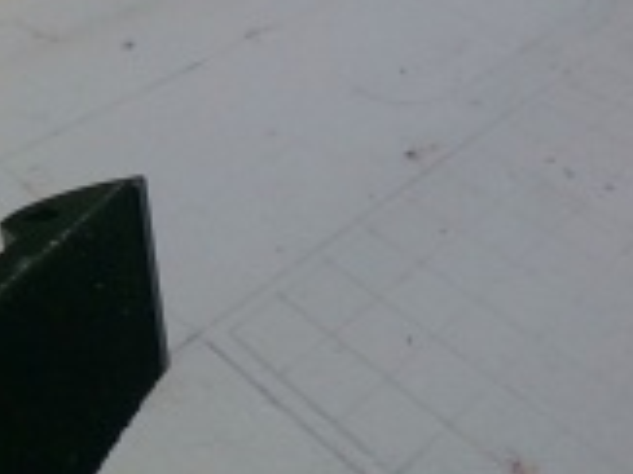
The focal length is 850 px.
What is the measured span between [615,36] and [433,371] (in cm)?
20.4

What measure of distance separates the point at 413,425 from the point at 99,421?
161mm

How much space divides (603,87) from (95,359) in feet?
0.985

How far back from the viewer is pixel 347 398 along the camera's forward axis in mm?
243

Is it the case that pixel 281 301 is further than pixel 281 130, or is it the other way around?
pixel 281 130

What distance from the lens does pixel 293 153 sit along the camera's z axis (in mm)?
328

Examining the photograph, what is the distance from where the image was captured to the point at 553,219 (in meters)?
0.285

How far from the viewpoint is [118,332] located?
0.284ft

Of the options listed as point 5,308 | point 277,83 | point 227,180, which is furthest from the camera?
point 277,83

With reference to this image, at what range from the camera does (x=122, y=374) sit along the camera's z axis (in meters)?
0.088

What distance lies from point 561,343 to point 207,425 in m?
0.103

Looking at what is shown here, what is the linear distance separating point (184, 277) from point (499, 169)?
0.117 metres

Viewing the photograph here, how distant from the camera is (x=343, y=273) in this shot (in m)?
0.278

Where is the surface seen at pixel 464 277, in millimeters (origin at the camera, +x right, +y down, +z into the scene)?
(48, 13, 271)

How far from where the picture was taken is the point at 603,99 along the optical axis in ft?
1.088

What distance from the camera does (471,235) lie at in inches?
11.21

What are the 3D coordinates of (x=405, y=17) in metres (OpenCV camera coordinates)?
(0.043, -0.105, 0.396)

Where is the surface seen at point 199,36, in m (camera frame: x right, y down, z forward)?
(-0.052, -0.093, 0.401)

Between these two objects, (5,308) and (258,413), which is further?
(258,413)

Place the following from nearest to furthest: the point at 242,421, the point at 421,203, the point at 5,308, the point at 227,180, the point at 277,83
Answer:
the point at 5,308 < the point at 242,421 < the point at 421,203 < the point at 227,180 < the point at 277,83

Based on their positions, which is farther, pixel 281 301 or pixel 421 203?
pixel 421 203

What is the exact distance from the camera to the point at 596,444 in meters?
0.221

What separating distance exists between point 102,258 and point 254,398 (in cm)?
16.9
